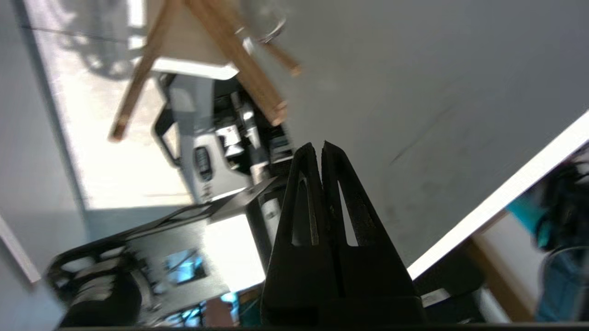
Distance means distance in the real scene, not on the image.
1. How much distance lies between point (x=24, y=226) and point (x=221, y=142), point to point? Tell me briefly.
Just about 43.3 cm.
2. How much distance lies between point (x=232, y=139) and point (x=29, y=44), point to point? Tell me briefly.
Just about 49.7 cm.
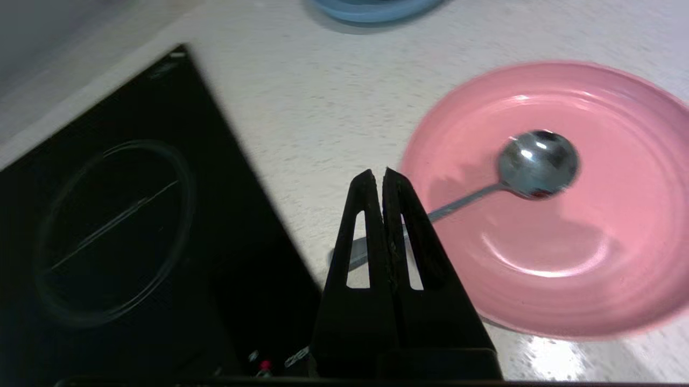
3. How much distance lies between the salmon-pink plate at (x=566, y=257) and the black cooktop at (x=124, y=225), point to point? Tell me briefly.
Just about 36.8 cm.
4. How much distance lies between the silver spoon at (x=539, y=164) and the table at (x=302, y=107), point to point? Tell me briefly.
Just about 20.1 cm.
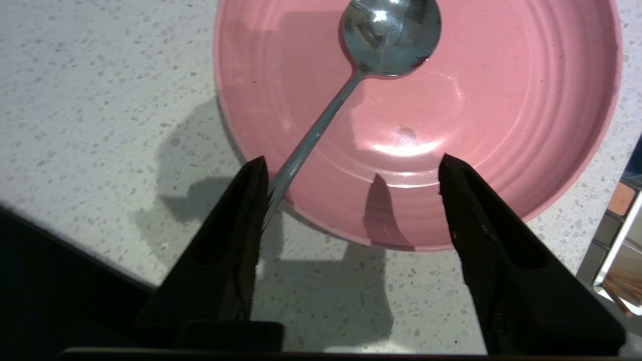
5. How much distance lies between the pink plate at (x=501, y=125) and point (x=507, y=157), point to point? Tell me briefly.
Just about 1.7 cm.
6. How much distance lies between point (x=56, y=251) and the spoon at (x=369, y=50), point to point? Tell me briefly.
Just about 18.9 cm.
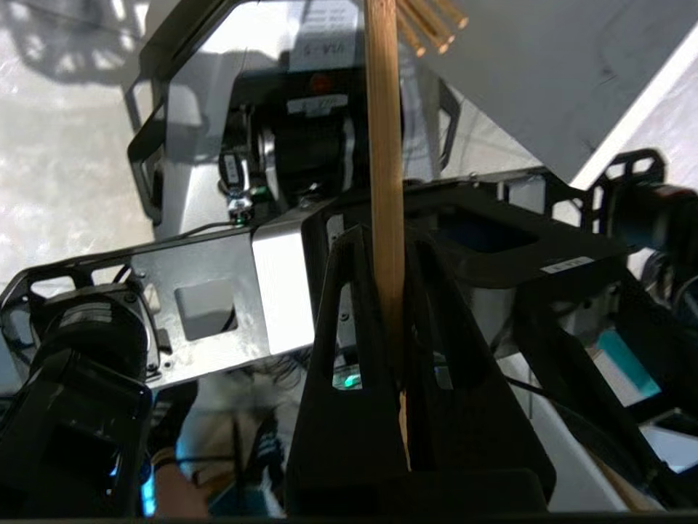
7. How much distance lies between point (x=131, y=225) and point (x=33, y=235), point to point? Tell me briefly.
Just about 19.1 cm.
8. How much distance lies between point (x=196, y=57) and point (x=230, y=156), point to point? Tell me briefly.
Just about 15.6 cm.
